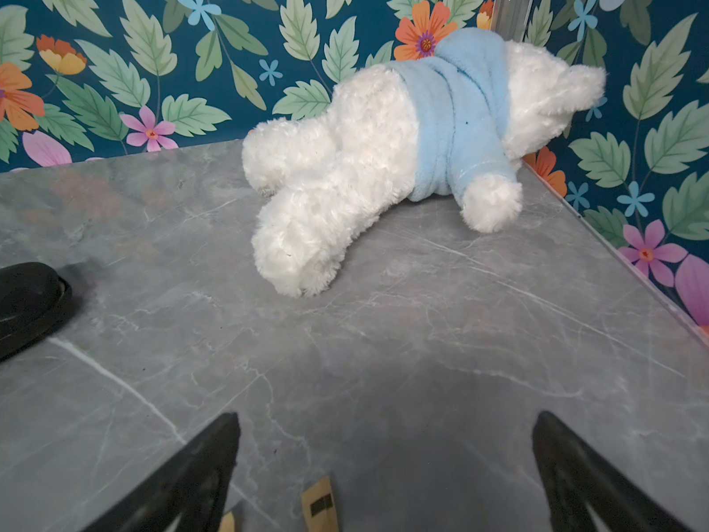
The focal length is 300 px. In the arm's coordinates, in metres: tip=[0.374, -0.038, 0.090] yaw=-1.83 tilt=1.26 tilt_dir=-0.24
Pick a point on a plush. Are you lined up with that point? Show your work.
Plush: at (376, 161)
Spot straight below the gripper: (385, 485)
Gap right in the picture: about -0.003 m
Gap up in the picture: about 0.167 m
Picture right, in the arm's axes = (cos(yaw), sin(yaw)) = (cos(-1.83), sin(-1.83)) = (-0.256, -0.967)
Picture up, in the arm's axes = (-sin(yaw), cos(yaw)) = (0.967, -0.256)
Move = gap right * picture right + gap up * picture up = -0.003 * (-0.256, -0.967) + 0.167 * (0.967, -0.256) = (0.162, -0.040) m
New position = tip + move = (0.374, -0.038) + (0.162, -0.040) = (0.536, -0.078) m
Length of the move = sqrt(0.162^2 + (-0.040)^2) = 0.167 m
Lined up (within 0.02 m)? 0.167 >= 0.02, so no
